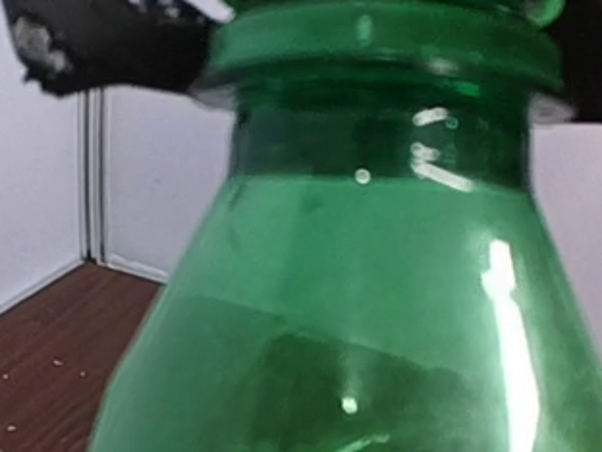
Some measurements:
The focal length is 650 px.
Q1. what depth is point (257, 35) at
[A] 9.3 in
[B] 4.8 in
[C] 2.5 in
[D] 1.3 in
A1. C

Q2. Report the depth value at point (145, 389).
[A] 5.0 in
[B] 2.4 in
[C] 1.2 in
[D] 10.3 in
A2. B

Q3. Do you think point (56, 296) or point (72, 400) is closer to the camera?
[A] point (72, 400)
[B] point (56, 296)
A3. A

